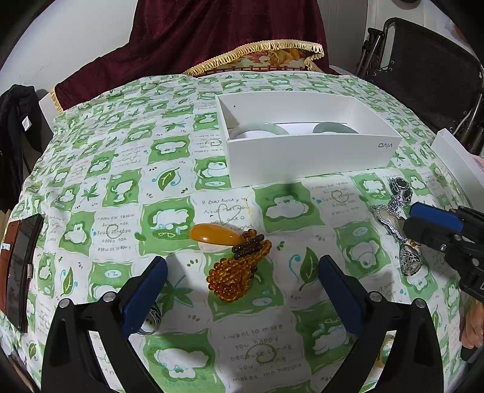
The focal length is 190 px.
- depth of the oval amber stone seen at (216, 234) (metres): 0.111
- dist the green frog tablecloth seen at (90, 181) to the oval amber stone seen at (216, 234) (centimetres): 16.9
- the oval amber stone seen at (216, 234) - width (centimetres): 1.3
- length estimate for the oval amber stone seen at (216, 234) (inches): 1.3
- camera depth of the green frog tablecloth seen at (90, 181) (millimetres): 157
